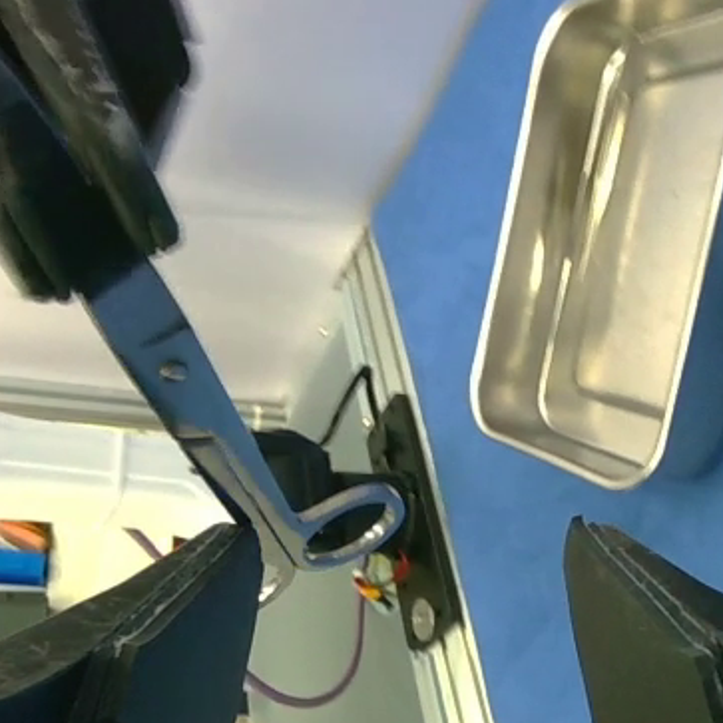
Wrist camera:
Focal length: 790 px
1. Determine how far the end effector tips are from the tray @ x=672, y=72. No need to be exact.
13 in
